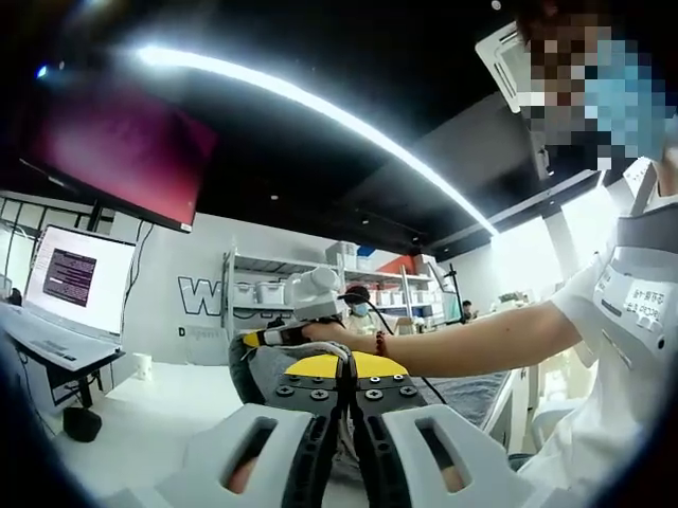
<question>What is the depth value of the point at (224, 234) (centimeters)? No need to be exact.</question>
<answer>About 283 centimeters.</answer>
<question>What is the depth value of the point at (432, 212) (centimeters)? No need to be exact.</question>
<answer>About 421 centimeters.</answer>
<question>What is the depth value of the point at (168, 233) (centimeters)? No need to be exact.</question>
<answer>About 226 centimeters.</answer>
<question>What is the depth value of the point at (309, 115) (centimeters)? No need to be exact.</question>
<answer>About 215 centimeters.</answer>
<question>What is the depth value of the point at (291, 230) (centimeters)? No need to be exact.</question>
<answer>About 366 centimeters.</answer>
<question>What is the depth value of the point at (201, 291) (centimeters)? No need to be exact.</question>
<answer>About 239 centimeters.</answer>
